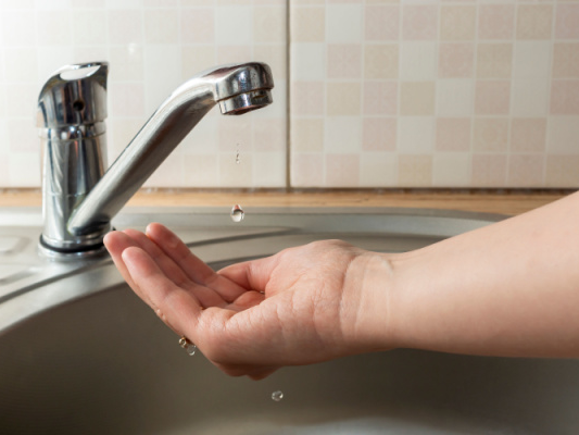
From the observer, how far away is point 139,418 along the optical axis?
71 cm

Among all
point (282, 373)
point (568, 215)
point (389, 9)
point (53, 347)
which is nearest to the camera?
point (568, 215)

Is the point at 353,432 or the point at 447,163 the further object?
the point at 447,163

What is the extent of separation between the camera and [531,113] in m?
1.00

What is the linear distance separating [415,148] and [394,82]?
0.33 ft

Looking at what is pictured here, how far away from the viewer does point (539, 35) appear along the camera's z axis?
0.98 m

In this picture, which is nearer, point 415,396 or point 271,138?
point 415,396

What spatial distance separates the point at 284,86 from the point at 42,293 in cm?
49

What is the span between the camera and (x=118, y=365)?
698 mm

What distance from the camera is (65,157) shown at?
70 cm

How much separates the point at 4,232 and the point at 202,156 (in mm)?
300

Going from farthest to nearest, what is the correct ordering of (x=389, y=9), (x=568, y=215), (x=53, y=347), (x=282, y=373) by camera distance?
(x=389, y=9), (x=282, y=373), (x=53, y=347), (x=568, y=215)

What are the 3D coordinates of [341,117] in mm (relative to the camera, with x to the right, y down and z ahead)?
(76, -146, 1012)

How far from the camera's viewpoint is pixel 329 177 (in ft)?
3.39

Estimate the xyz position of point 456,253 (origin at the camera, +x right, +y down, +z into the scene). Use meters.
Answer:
(0.12, 0.03, 0.48)

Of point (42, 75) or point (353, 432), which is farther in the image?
point (42, 75)

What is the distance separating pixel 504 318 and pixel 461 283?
0.04 metres

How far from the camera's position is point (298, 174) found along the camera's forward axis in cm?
103

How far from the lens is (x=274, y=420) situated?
2.47ft

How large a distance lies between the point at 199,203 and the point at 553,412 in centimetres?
53

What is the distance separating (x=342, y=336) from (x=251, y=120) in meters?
0.58

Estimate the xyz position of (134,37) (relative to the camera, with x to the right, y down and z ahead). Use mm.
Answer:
(-225, -260, 1002)

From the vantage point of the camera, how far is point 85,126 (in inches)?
27.4
